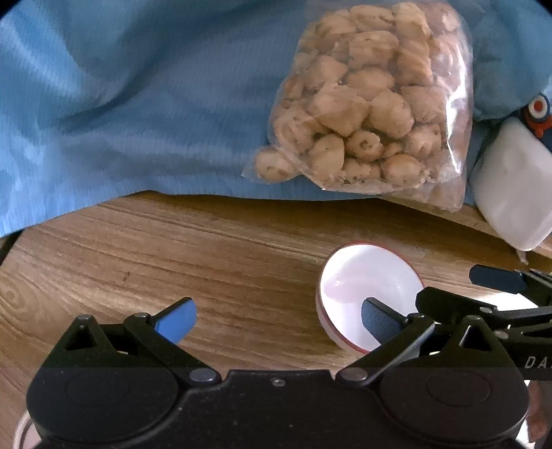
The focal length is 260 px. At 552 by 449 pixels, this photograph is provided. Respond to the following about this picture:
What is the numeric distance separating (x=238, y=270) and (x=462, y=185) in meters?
0.188

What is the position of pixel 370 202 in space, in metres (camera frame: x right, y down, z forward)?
(0.104, -0.039, 0.281)

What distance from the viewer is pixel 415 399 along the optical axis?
44 millimetres

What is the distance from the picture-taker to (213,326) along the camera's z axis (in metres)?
0.172

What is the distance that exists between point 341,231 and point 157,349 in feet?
0.681

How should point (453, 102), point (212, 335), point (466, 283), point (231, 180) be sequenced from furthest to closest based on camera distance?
point (466, 283), point (231, 180), point (212, 335), point (453, 102)

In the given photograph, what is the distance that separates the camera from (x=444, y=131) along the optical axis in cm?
12.9

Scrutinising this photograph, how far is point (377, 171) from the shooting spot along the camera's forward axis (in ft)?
0.471

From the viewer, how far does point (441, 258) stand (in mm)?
243

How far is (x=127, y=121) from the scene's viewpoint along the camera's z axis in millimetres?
203

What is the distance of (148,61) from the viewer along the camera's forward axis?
0.583 feet

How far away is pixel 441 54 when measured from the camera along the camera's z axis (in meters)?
0.099

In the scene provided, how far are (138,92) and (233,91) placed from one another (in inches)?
3.92

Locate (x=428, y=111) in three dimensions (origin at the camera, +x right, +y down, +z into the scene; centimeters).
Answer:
(8.8, -7.4, 12.0)

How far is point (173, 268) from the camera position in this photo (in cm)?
19.6

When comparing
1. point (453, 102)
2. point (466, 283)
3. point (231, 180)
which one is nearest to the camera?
point (453, 102)

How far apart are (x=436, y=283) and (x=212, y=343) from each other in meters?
0.213

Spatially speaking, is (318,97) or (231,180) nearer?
(318,97)

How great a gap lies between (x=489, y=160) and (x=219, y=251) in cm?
26.4

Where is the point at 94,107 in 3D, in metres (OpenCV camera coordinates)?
(-0.185, -0.130, 0.185)

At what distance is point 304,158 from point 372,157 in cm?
4.0

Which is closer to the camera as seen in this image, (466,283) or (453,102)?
(453,102)
